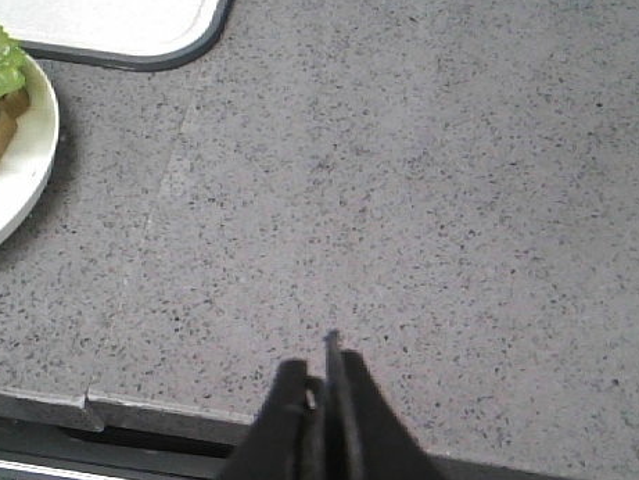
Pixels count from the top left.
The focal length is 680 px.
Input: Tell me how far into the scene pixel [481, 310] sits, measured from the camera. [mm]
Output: about 328 mm
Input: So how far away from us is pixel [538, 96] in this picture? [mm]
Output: about 403 mm
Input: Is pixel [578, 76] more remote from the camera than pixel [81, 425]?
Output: yes
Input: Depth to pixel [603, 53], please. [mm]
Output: about 425 mm
